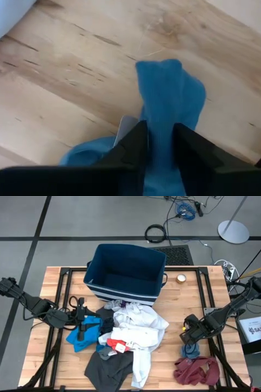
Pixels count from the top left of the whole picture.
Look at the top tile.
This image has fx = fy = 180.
[request] What movement along the gripper's own three axes takes its tips to the grey-blue sock at <169, 92>?
[reply] Right 4 mm / up 23 mm / forward 3 mm.
